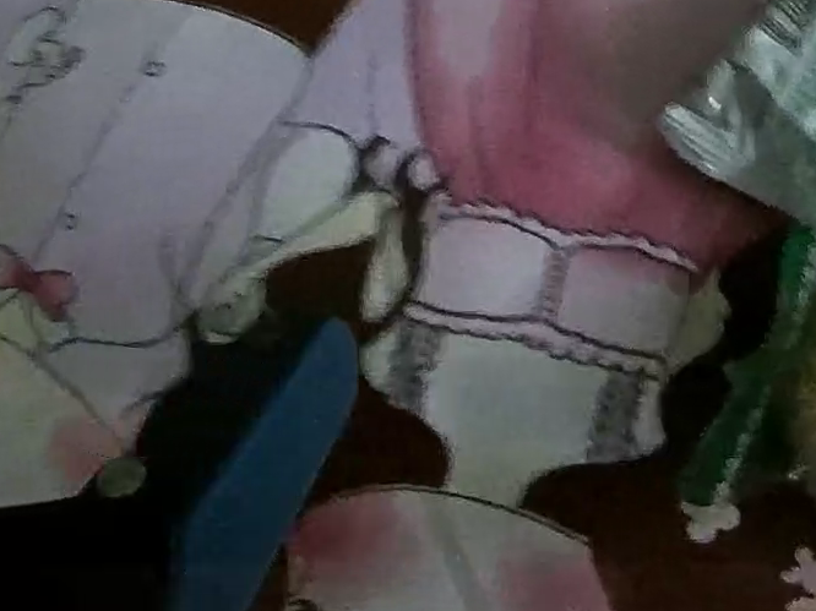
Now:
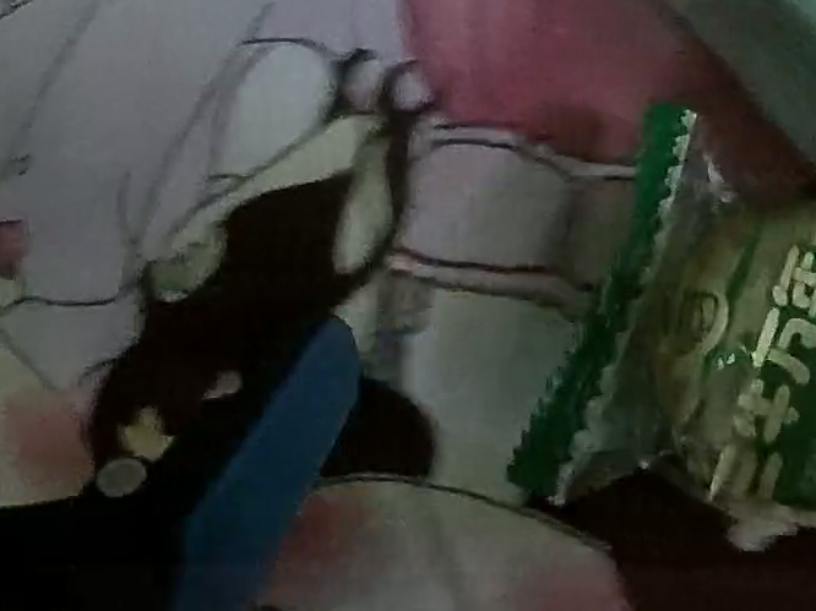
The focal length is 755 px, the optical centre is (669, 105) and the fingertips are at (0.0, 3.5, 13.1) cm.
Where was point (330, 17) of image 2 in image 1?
[351, 109]
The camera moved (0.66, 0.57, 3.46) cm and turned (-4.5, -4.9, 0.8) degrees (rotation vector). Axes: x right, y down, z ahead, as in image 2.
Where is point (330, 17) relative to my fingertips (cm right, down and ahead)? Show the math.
In image 1: (351, 109)
Lens distortion: significant, but it mostly cancels in the depth
Without the rotation = (351, 109) rotated by (4.5, 4.9, -0.8) degrees = (424, 54)
Parallax in x = 424 - 330 = 94 px
Pixels from centre = 424 - 669 = -245 px
Depth = (focal length · move right - pixels from centre · move ahead) / parallax = (755 · 0.66 - (-245) · 3.46) / 94 = (498.3 - (-847.7)) / 94 = 1346 / 94 = 14.3 cm
Right of the camera ≈ -7.0 cm
Down from the camera ≈ -1.8 cm
From the fingertips = (right, down, depth) - fingertips = (-7.0, -1.8, 14.3) - (0.0, 3.5, 13.1) = (-7.0, -5.3, 1.2) cm
Between the fingers? no
